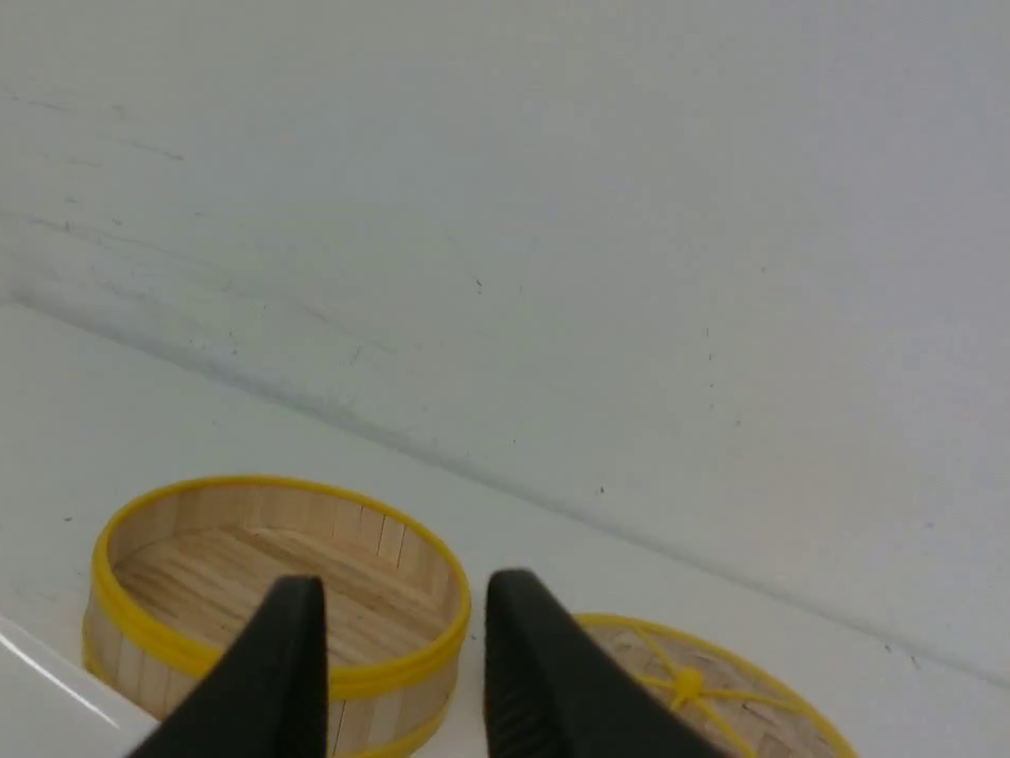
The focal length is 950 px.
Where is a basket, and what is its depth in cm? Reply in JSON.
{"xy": [200, 543], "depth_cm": 63.2}
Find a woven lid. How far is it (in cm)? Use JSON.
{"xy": [755, 719], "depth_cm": 55.2}
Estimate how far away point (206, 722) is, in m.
0.082
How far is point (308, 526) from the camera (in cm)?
66.7
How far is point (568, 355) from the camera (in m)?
0.832
